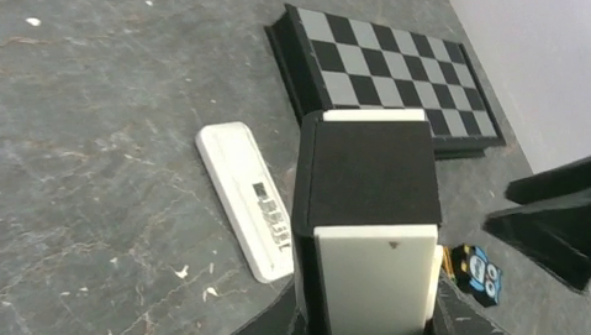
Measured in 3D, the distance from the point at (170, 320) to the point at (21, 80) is 19 centimeters.
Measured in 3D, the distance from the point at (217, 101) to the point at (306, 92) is 9 centimeters.
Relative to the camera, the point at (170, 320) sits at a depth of 37 centimeters.
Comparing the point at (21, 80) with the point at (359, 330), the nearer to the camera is the point at (359, 330).
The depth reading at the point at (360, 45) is 57 centimeters.
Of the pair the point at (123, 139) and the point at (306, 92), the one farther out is the point at (306, 92).
